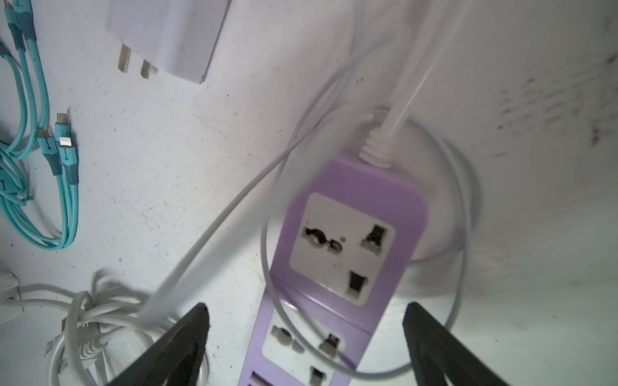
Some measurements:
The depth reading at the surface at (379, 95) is 10.0 centimetres.
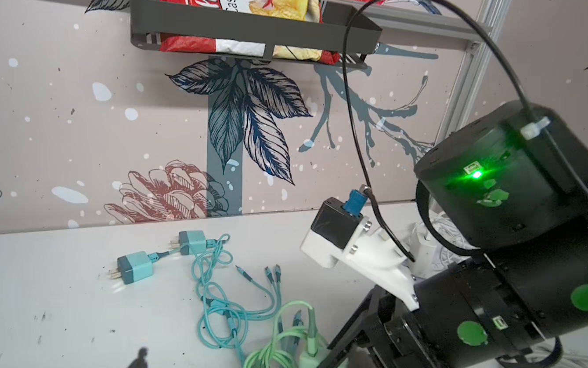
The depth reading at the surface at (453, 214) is 21.2 centimetres.
